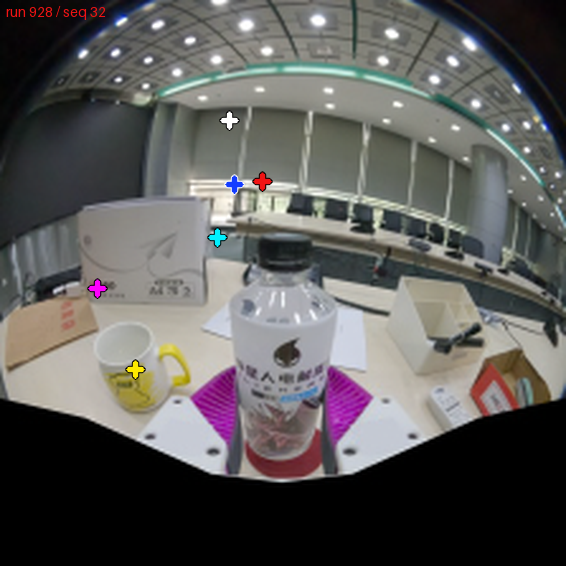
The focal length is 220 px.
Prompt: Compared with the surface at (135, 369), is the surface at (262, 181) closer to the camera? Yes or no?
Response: no

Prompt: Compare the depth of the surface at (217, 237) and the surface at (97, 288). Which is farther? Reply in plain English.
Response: The surface at (217, 237) is deeper.

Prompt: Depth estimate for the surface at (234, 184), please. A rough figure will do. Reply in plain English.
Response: That's 4.5 meters.

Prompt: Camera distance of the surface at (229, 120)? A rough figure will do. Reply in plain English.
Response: Somewhere near 3.9 meters.

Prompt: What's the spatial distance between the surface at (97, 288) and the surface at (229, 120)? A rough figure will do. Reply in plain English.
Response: Straight line: 5.2 meters.

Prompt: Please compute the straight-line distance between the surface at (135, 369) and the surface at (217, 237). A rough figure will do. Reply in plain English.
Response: Best guess: 4.5 meters.

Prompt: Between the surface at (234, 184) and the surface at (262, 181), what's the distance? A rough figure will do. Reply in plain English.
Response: ~0.6 meters

